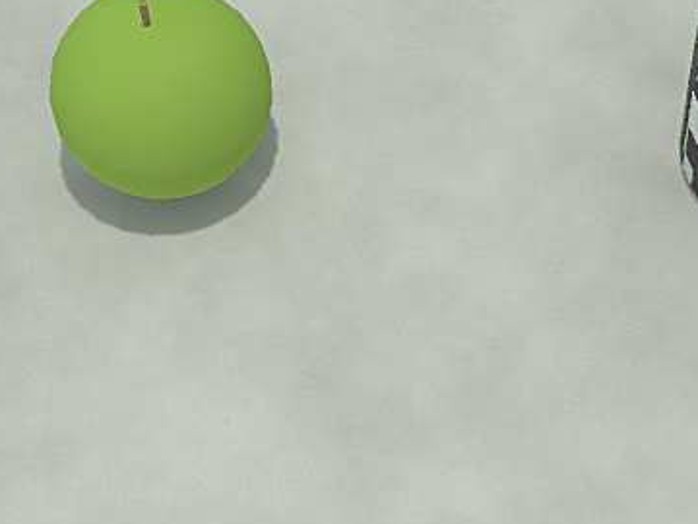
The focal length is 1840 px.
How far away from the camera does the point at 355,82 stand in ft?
2.152

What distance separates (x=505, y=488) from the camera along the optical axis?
1.859 ft

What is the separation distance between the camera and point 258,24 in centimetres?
67.3

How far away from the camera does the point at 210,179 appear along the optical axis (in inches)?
23.84

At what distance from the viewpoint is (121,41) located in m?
0.586

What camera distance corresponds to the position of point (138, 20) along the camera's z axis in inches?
23.19

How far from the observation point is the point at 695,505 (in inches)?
22.02
